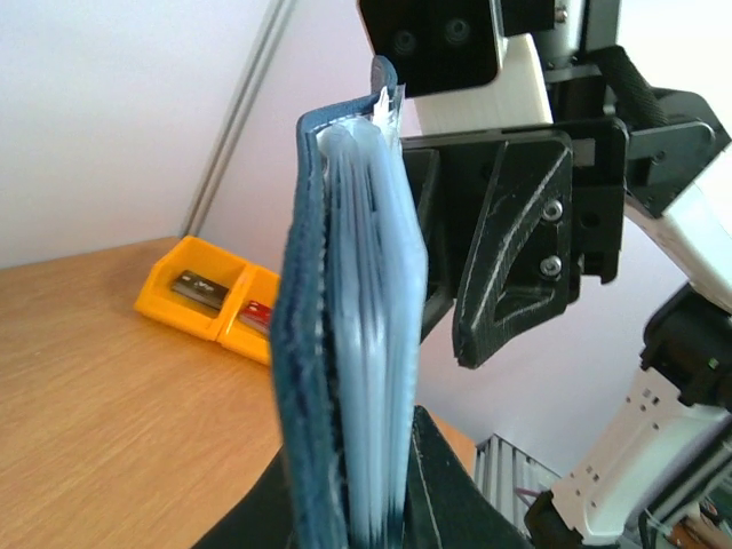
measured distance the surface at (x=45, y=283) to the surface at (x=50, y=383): 191 millimetres
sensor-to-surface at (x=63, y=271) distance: 645 millimetres
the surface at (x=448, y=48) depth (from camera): 153 millimetres
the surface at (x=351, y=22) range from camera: 758 millimetres
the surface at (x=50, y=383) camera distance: 482 millimetres
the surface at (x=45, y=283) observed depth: 608 millimetres
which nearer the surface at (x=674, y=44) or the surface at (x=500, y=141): the surface at (x=500, y=141)
